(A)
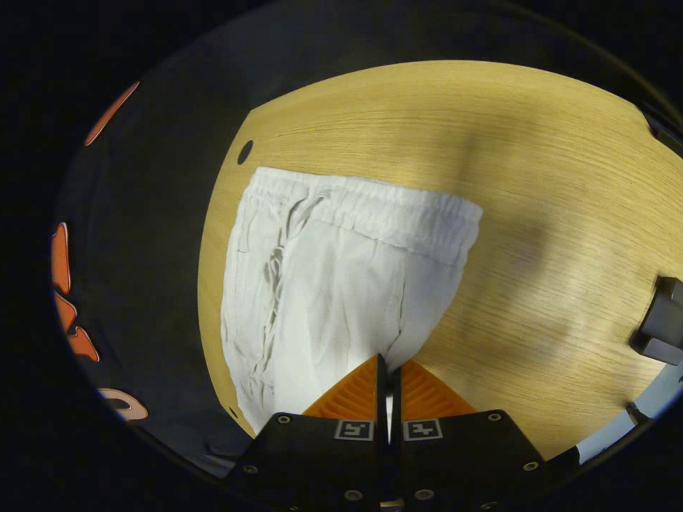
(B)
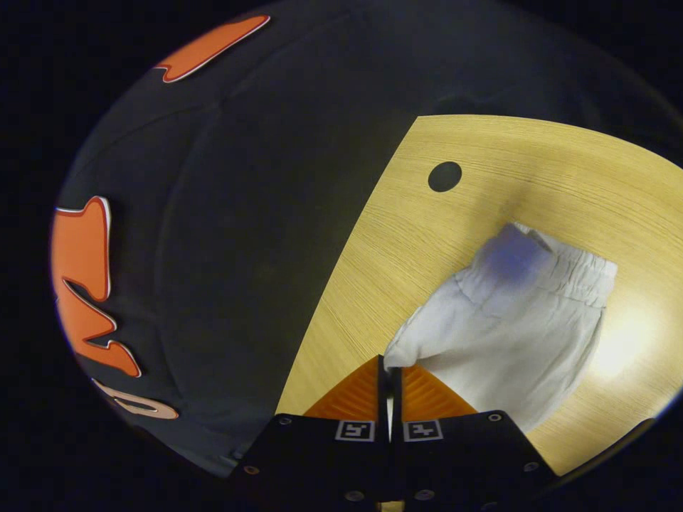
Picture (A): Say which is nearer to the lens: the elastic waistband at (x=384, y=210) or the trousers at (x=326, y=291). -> elastic waistband
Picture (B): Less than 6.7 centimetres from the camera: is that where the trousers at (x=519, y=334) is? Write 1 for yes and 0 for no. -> 0
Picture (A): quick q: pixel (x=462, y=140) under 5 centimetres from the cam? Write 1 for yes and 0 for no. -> 0
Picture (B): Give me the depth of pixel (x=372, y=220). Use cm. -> 39.3
